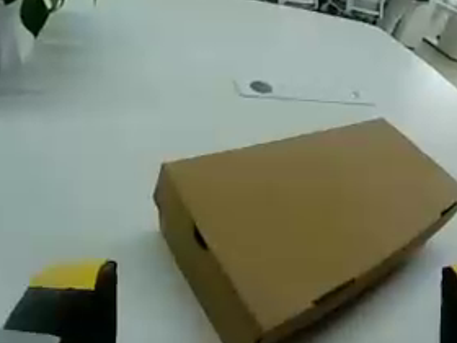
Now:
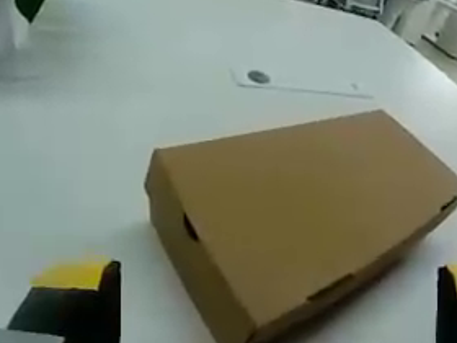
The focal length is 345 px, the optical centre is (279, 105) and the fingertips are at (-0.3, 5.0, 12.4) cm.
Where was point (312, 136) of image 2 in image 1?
[315, 146]
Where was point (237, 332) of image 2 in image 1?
[244, 336]
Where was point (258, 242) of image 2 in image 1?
[265, 250]
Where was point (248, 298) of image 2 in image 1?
[256, 303]
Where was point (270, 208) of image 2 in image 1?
[276, 217]
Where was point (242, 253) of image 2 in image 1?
[250, 261]
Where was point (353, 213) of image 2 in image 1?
[356, 220]
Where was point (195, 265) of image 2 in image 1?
[204, 273]
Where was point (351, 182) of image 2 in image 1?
[354, 190]
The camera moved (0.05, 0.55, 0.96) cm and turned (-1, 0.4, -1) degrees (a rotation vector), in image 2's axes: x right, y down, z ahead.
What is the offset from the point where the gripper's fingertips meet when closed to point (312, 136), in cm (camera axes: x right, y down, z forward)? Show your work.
In image 1: (315, 146)
Lens distortion: small
Without the rotation = (315, 146) rotated by (1, -0.4, 1) degrees = (312, 140)
Parallax in y = 140 - 136 = 4 px, too small to triangulate
Estimated depth ≈ 33.7 cm
Right of the camera = (x - centre x) * depth / focal length = (312 - 279) * 33.7 / 345 = 3.2 cm
Down from the camera = (y - centre y) * depth / focal length = (136 - 105) * 33.7 / 345 = 3.0 cm
Offset = (right, down, depth) - fingertips = (3.2, 3.0, 33.7) - (-0.3, 5.0, 12.4) = (3.5, -2.0, 21.3) cm
Would closing now pinch that exact spot? no
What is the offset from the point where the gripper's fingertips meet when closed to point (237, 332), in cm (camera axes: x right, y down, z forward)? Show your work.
In image 1: (244, 336)
Lens distortion: too large to triangulate
Estimated depth ≈ 18.5 cm
Right of the camera ≈ -2.7 cm
Down from the camera ≈ 14.5 cm
Offset = (right, down, depth) - fingertips = (-2.7, 14.5, 18.5) - (-0.3, 5.0, 12.4) = (-2.4, 9.5, 6.1) cm
Would closing now pinch that exact spot? no
